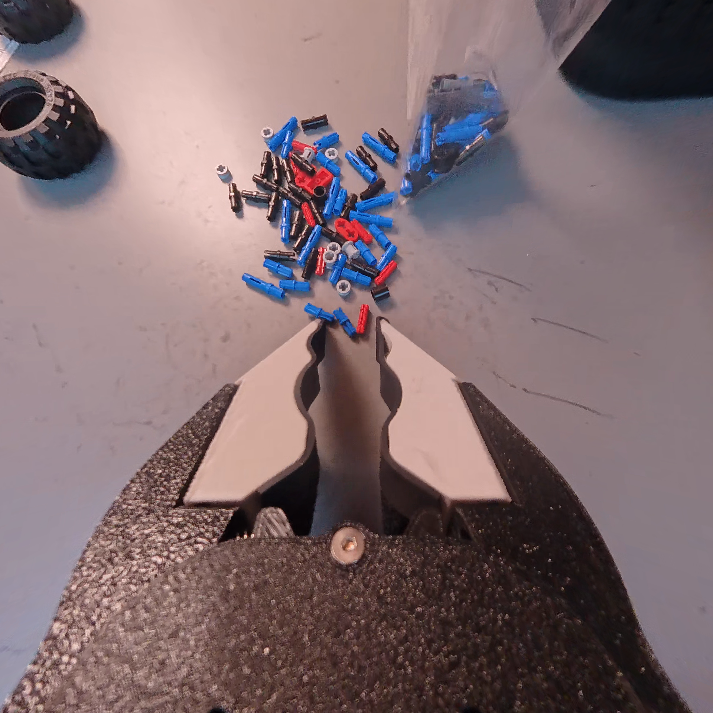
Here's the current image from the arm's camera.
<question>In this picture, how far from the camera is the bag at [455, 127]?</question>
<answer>The camera is 13.0 cm from the bag at [455, 127].</answer>
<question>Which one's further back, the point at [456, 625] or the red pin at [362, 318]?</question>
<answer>My answer is the red pin at [362, 318].</answer>
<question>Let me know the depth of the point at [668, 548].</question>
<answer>Roughly 13.0 cm.</answer>
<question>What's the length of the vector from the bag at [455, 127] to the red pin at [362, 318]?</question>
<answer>Roughly 9.2 cm in a straight line.</answer>
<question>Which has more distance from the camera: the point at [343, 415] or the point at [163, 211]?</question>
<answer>The farther one is the point at [163, 211].</answer>
